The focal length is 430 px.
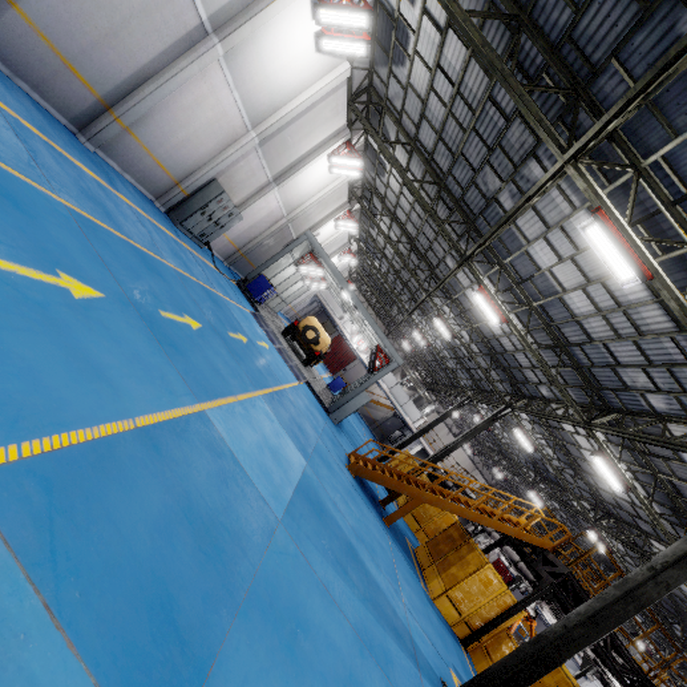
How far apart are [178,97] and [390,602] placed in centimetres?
1335

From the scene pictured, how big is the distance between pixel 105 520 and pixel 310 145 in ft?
57.4

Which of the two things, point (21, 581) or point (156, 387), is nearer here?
point (21, 581)

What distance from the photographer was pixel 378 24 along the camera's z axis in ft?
45.9

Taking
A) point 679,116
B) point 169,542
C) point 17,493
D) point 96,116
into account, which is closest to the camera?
point 17,493

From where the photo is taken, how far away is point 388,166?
20560mm

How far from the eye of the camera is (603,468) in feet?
52.1

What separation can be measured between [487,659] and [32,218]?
52.5 ft

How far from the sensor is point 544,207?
40.4ft

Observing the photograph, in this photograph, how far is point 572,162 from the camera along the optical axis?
879 centimetres

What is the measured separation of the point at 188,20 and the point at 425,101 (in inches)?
298

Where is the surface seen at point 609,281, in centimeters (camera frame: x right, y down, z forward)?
(708, -164, 1179)

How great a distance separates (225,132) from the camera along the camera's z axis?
13714 millimetres

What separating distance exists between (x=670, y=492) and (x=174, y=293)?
18.1 meters

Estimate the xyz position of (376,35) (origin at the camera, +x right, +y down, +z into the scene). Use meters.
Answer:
(1.04, -10.05, 14.43)

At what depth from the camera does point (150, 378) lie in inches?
209

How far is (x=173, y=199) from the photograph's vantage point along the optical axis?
1457 centimetres

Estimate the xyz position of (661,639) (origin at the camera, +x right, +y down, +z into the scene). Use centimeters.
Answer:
(2206, 2071, 2978)

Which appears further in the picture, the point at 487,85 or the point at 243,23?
the point at 487,85

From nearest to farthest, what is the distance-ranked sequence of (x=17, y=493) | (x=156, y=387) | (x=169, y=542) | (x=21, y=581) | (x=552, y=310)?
1. (x=21, y=581)
2. (x=17, y=493)
3. (x=169, y=542)
4. (x=156, y=387)
5. (x=552, y=310)

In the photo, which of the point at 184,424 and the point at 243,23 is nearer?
the point at 184,424

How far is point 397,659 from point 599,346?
453 inches

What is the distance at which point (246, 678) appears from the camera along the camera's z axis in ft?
10.9
